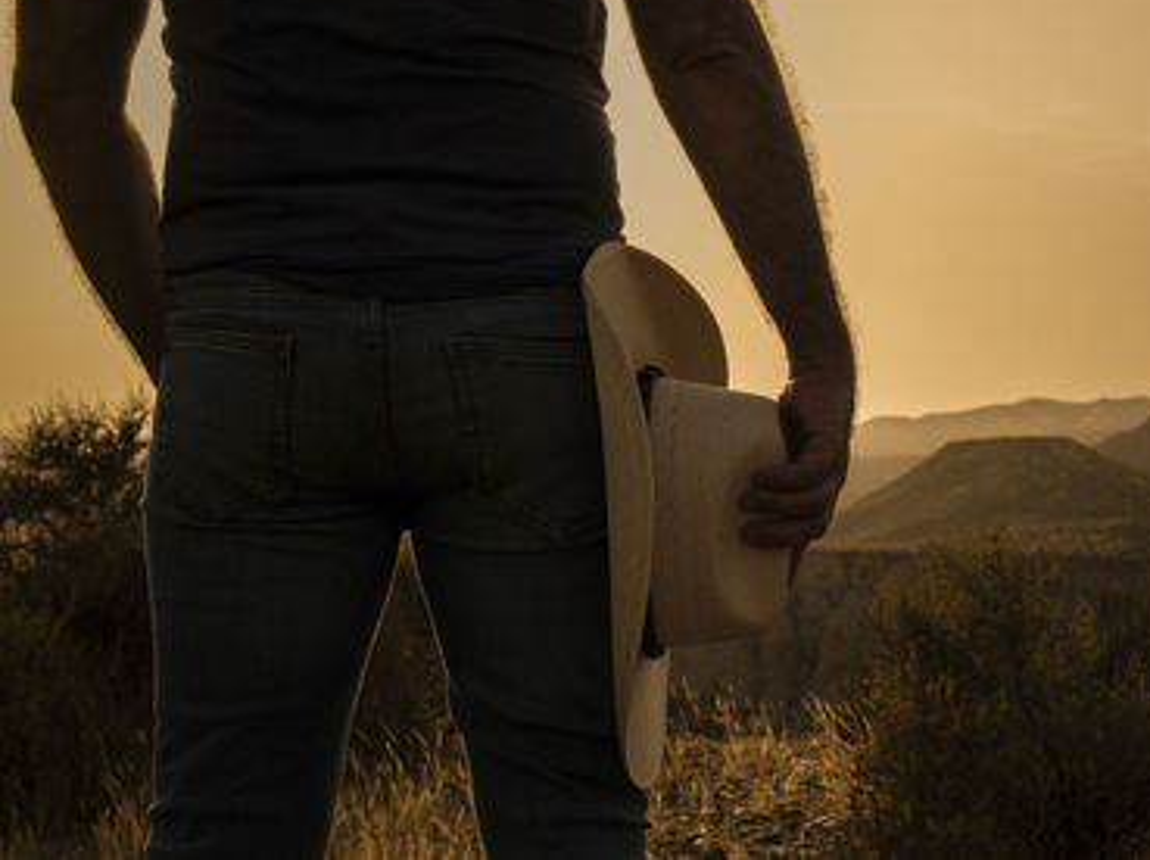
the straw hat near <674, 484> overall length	14.2 in
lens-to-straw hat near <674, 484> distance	46.4 in
